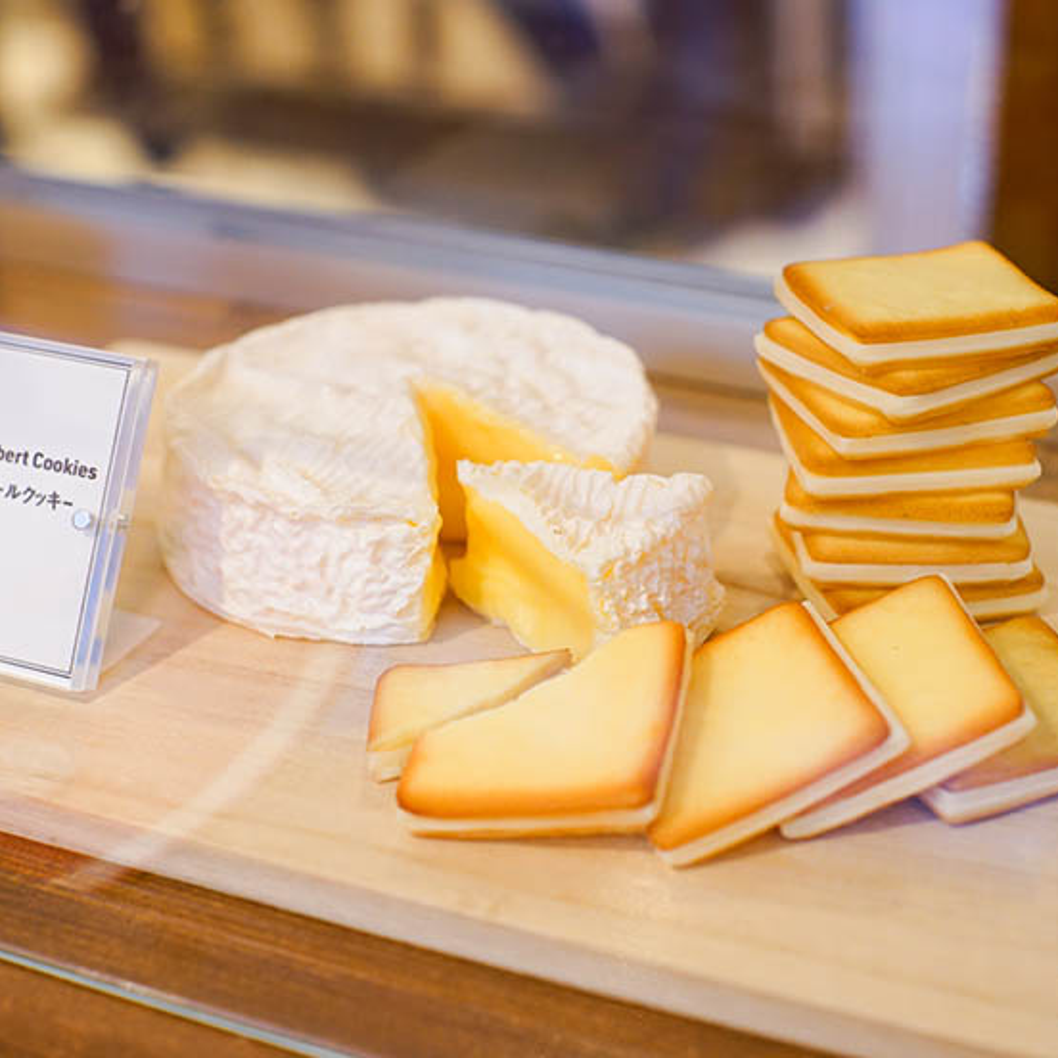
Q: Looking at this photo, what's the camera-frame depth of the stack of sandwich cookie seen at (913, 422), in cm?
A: 45.2
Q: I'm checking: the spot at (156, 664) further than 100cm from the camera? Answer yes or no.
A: No
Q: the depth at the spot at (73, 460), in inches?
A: 17.7
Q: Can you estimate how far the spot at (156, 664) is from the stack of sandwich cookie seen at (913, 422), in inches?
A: 6.2
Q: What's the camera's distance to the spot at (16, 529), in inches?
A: 17.9
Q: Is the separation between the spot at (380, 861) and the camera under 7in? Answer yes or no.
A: No
